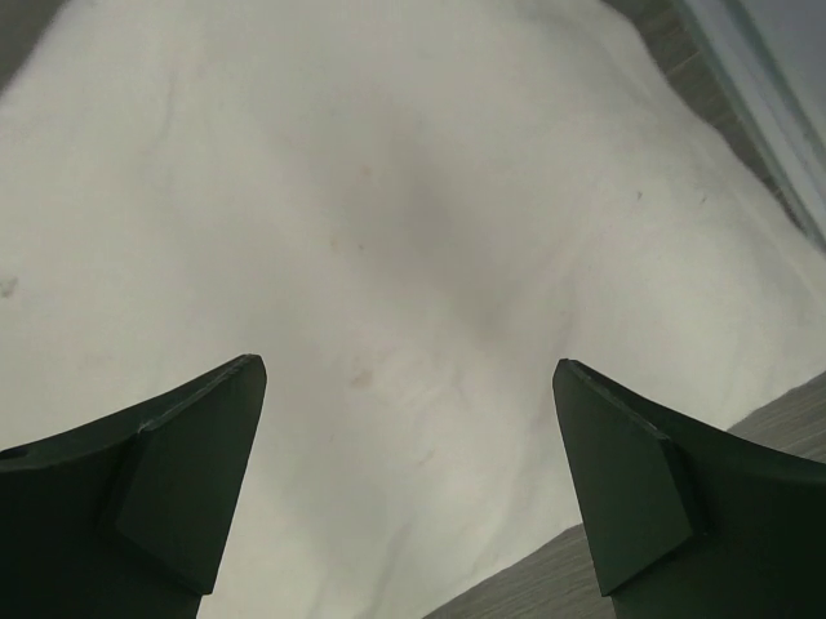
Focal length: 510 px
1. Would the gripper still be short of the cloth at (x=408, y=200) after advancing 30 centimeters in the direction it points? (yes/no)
No
